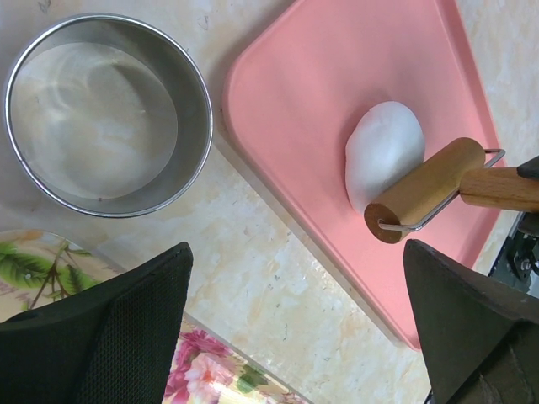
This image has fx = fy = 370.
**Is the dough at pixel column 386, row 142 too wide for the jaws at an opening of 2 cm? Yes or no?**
Yes

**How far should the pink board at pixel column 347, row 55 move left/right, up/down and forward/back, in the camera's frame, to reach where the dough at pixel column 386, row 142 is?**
Right: 2.3 cm, down: 5.9 cm, back: 1.2 cm

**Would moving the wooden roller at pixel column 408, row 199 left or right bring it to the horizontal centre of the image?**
Left

